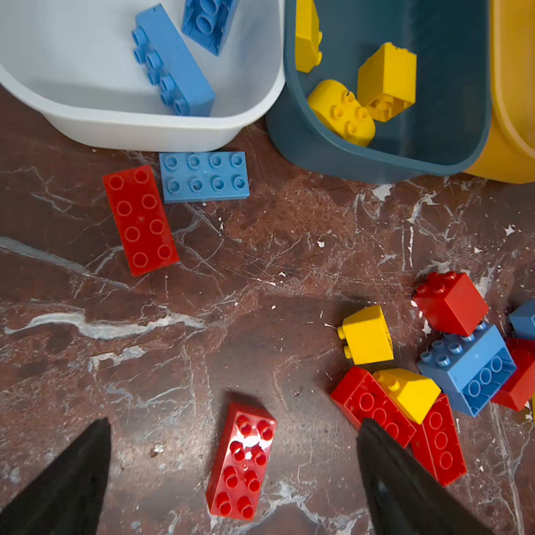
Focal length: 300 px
Do the fingers need to come up or go down in the wrist cam's view to aim at the legos at pixel (x=140, y=220)?

Head up to aim at the legos at pixel (x=140, y=220).

Would a 0.09 m advance of the TCP along its approach vector fall short of the legos at pixel (x=140, y=220)?

Yes.

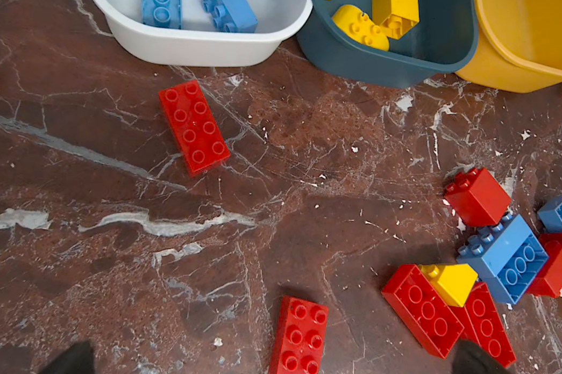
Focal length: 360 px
Would a 0.052 m advance of the TCP along its approach vector fall short of the flat red lego at pixel (x=298, y=350)?

Yes.

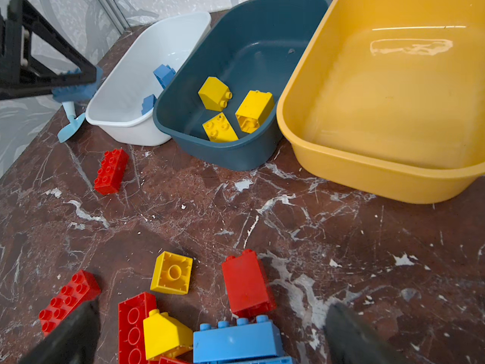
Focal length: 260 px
Would a 0.15 m advance of the TCP along its approach vector fall short of the yellow tub at pixel (x=411, y=46)?

Yes.

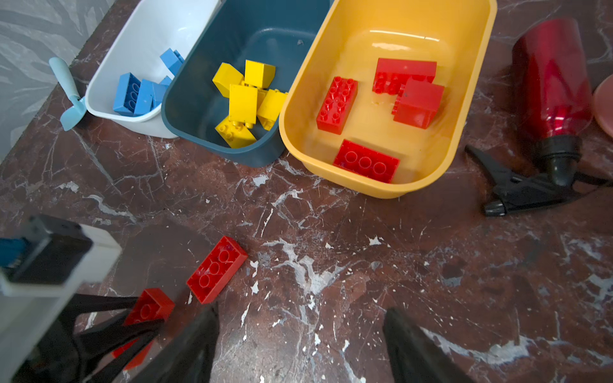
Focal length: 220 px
Would a 0.2 m advance of the TCP along its approach vector fall short of the red brick at pixel (x=151, y=305)?

No.

